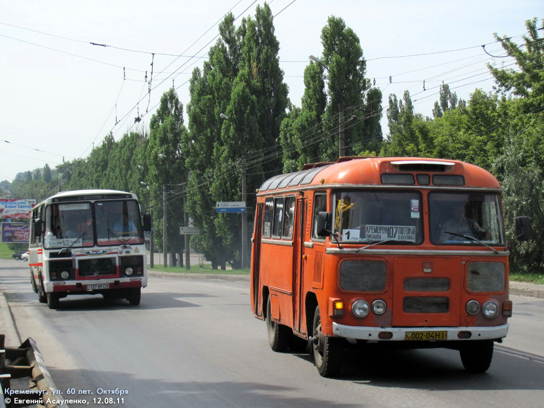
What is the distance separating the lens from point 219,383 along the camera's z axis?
317 inches

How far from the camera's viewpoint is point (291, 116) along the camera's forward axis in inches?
1690

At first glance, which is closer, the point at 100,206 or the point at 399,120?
the point at 100,206

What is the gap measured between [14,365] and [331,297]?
12.7 feet

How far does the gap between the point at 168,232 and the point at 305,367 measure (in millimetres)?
59911

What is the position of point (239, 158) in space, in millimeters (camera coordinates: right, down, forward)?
(-2134, -3002, 47000)

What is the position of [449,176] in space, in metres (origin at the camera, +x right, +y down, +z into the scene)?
(2.01, -0.32, 8.17)

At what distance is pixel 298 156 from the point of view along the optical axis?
138ft

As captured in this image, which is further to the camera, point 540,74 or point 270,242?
point 540,74

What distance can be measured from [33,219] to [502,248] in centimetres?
1768

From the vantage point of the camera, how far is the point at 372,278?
7.81 meters

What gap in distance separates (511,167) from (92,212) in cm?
1498

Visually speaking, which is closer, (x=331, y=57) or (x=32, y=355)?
(x=32, y=355)

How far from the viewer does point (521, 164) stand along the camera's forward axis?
94.6 ft

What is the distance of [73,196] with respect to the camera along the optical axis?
17938 mm

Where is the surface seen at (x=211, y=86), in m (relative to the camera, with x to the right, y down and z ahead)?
(-4.20, -8.20, 50.12)

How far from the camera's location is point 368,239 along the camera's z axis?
311 inches

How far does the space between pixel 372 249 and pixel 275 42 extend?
41013 millimetres

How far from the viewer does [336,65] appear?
38375 mm

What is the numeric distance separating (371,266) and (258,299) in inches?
169

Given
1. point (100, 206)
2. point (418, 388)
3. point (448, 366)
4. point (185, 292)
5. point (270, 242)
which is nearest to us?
point (418, 388)

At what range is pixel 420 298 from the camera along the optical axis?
7820mm

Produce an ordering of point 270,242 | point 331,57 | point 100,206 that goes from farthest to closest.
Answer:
point 331,57 > point 100,206 > point 270,242
